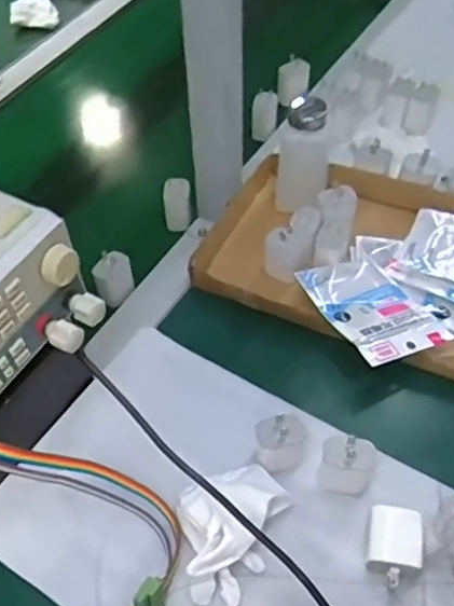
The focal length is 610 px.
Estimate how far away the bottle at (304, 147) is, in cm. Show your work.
Endpoints: (308, 95), (297, 210)
Actual size ≈ 12.6 cm
Size in pixels = √((308 - 297)² + (210 - 95)²) = 116 px
Depth = focal length · actual size / size in pixels = 610 · 12.6 / 116 = 66.3 cm
